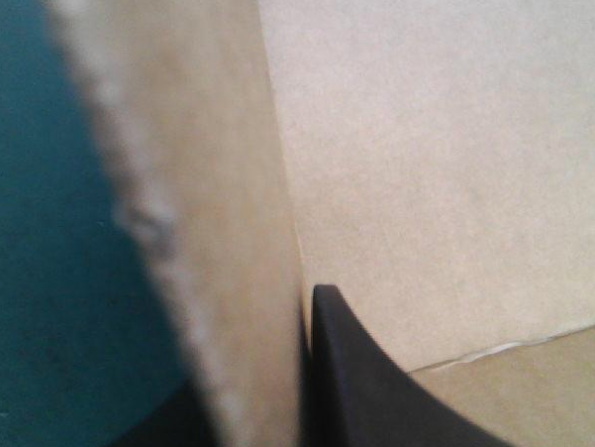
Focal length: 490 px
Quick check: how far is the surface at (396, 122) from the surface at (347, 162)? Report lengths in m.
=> 0.020
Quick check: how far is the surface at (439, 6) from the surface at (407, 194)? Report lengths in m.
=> 0.057
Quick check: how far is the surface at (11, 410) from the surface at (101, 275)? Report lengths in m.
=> 0.055
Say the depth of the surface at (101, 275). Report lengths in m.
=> 0.151
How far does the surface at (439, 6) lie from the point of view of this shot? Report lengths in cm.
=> 14.2
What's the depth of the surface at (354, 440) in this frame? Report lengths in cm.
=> 6.2
